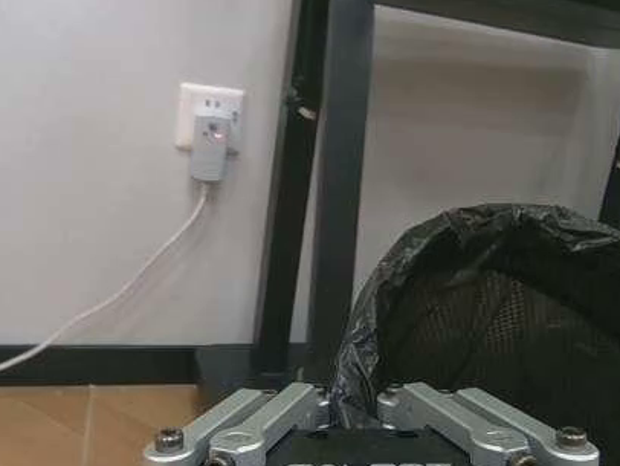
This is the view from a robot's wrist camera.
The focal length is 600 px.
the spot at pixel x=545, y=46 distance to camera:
902 mm
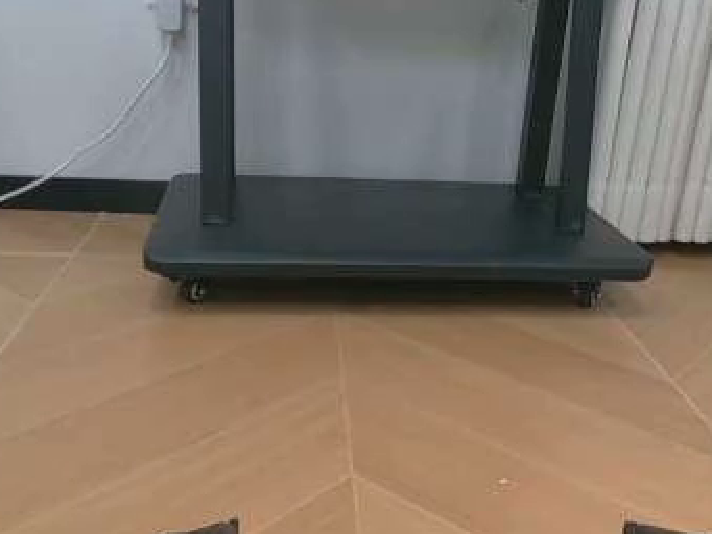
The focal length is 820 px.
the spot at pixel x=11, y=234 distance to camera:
1364 mm
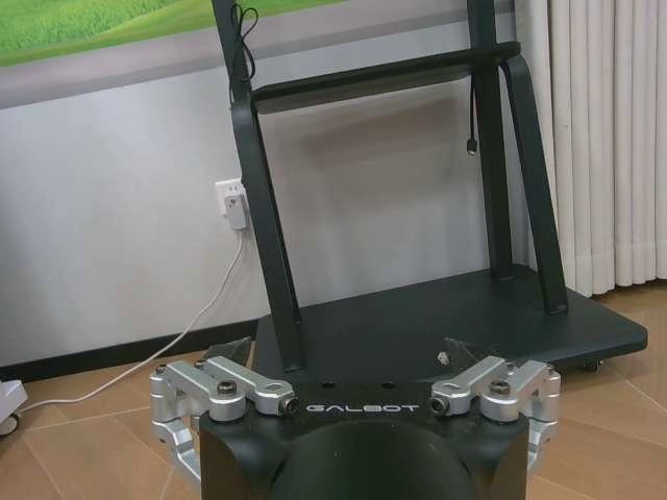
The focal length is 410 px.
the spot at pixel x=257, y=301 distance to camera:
1094 mm
